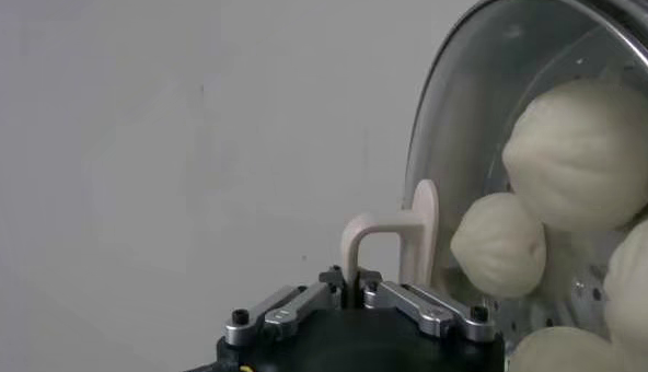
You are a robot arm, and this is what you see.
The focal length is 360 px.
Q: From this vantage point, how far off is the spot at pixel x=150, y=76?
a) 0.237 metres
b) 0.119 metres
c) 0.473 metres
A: c)
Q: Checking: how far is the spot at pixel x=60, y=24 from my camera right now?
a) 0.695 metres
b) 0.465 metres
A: b)
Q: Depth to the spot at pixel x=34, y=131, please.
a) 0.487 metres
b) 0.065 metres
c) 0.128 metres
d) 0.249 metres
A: a)
